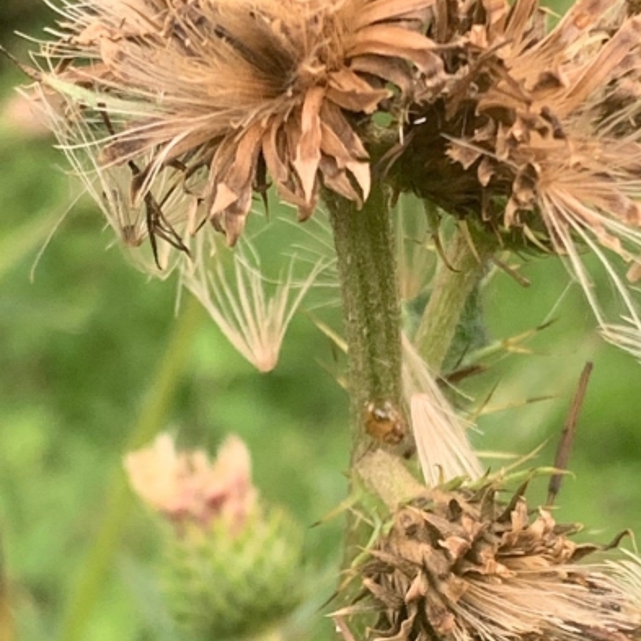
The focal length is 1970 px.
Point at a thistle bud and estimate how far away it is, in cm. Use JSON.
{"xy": [221, 540], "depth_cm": 18.0}
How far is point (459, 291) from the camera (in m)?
0.138
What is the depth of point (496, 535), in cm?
12.8
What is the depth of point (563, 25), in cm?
13.0
